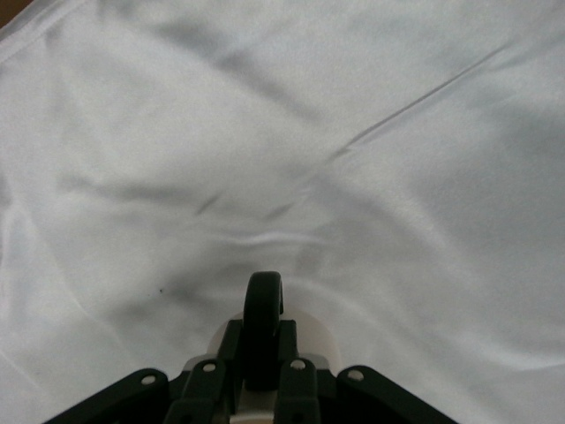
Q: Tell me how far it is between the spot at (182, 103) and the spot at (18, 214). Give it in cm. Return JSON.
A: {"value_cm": 16.1}
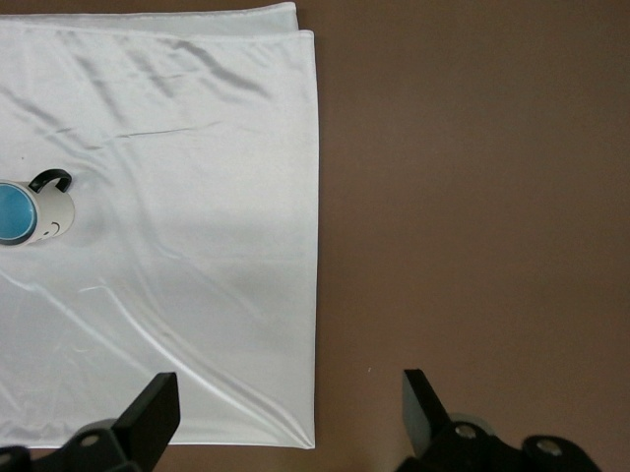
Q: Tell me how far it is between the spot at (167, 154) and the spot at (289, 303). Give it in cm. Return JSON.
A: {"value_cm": 30.2}
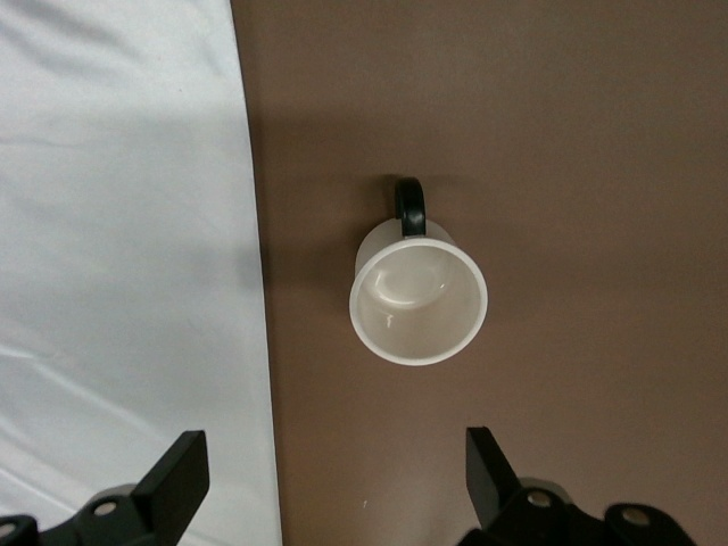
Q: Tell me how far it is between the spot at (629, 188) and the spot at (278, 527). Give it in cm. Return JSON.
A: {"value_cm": 49.4}
